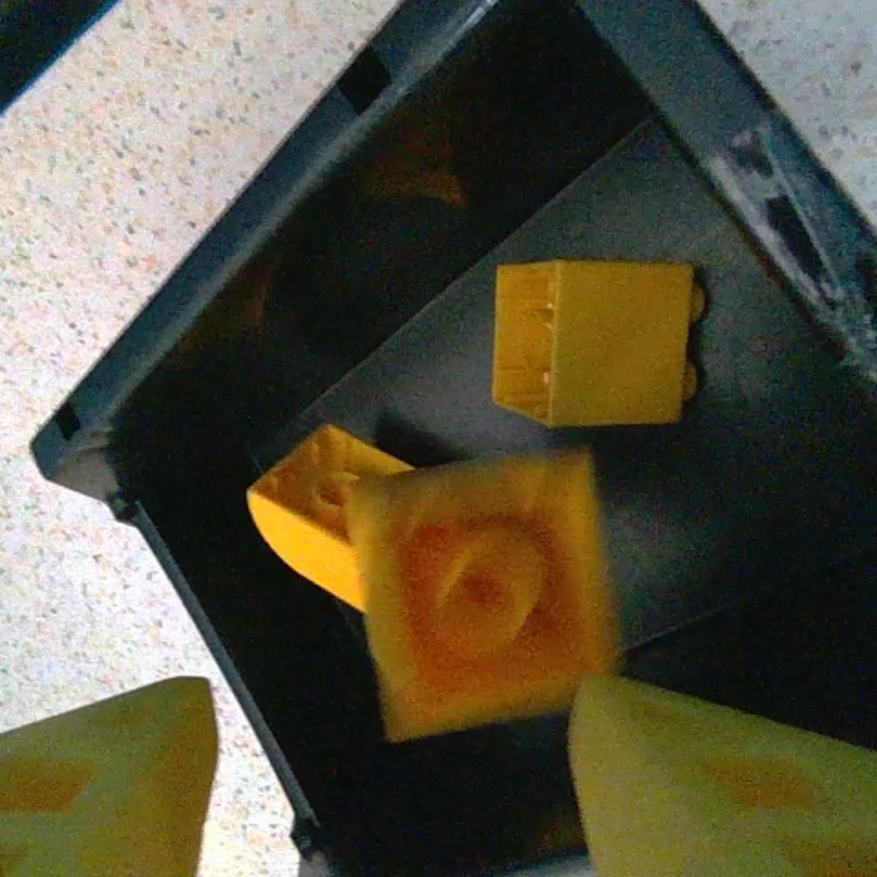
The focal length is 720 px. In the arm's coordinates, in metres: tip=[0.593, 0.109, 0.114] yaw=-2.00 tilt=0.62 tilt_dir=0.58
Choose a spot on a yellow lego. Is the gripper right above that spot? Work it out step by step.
Yellow lego: at (589, 333)
Spot straight below the gripper: (585, 545)
Offset right in the image ≈ 0.005 m
Offset up in the image ≈ 0.049 m
Image right, in the arm's axes = (cos(yaw), sin(yaw)) = (cos(-2.00), sin(-2.00)) = (-0.416, -0.909)
Image up, in the arm's axes = (-sin(yaw), cos(yaw)) = (0.909, -0.416)
Move = offset right * image right + offset up * image up = 0.005 * (-0.416, -0.909) + 0.049 * (0.909, -0.416) = (0.042, -0.025) m
New position = tip + move = (0.593, 0.109) + (0.042, -0.025) = (0.635, 0.084) m
Length of the move = sqrt(0.042^2 + (-0.025)^2) = 0.049 m
Lined up (within 0.02 m)? 0.049 >= 0.02, so no
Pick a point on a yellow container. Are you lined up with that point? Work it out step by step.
Yellow container: at (296, 501)
Spot straight below the gripper: (585, 545)
Offset right in the image ≈ -0.058 m
Offset up in the image ≈ 0.011 m
Image right, in the arm's axes = (cos(yaw), sin(yaw)) = (cos(-2.00), sin(-2.00)) = (-0.416, -0.909)
Image up, in the arm's axes = (-sin(yaw), cos(yaw)) = (0.909, -0.416)
Move = offset right * image right + offset up * image up = -0.058 * (-0.416, -0.909) + 0.011 * (0.909, -0.416) = (0.034, 0.048) m
New position = tip + move = (0.593, 0.109) + (0.034, 0.048) = (0.627, 0.157) m
Length of the move = sqrt(0.034^2 + 0.048^2) = 0.059 m
Lined up (within 0.02 m)? 0.059 >= 0.02, so no
